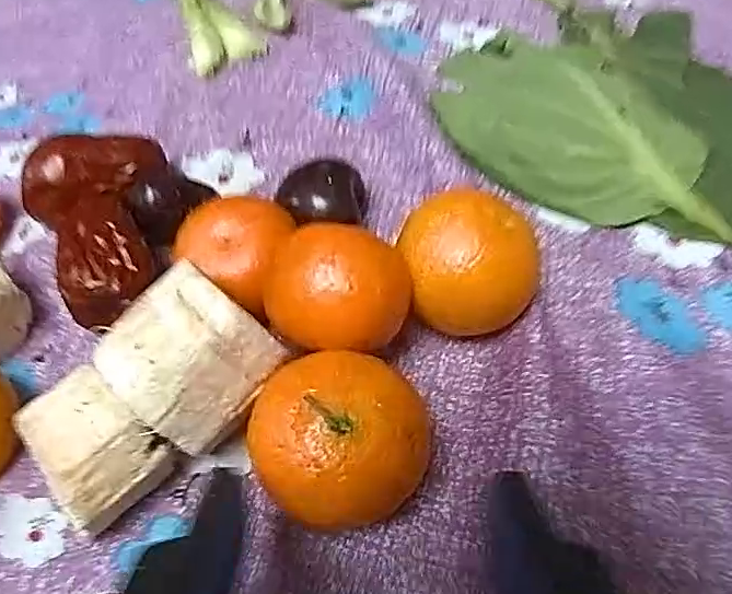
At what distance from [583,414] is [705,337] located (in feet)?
0.14

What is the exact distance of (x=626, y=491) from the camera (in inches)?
5.42

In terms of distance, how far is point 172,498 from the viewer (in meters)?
0.14

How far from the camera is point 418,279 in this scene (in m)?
0.16

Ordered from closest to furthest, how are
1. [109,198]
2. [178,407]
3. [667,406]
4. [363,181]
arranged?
[178,407] → [667,406] → [109,198] → [363,181]

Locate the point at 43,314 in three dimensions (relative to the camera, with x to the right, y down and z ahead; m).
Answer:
(-0.095, 0.005, 0.182)

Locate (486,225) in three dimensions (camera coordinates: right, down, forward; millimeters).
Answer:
(28, -17, 155)

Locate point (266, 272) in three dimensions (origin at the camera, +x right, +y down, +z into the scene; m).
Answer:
(-0.023, -0.006, 0.157)

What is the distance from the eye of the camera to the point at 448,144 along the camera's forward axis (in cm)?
20.9

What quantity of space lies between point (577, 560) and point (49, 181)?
0.18 metres

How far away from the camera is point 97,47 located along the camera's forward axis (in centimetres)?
28.1

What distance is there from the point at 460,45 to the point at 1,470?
22.4 centimetres

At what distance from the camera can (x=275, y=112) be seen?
232 millimetres

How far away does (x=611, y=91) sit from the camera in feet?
0.67

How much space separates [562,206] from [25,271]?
0.17m

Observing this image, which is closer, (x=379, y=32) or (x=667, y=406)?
(x=667, y=406)

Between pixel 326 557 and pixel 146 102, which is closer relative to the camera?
pixel 326 557

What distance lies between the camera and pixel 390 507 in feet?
0.42

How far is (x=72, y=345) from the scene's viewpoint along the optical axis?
17.4 centimetres

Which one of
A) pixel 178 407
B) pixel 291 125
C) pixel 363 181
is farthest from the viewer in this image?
pixel 291 125

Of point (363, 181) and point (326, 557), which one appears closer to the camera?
point (326, 557)

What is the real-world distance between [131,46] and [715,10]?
0.28 metres

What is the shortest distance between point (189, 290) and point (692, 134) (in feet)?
0.57
